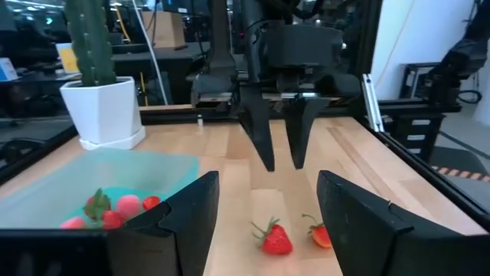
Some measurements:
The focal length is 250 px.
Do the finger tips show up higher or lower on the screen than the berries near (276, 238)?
higher

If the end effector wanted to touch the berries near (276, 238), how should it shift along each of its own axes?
0.9 in to the right, 5.5 in down, 4.9 in forward

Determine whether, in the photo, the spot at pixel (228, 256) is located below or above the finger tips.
below

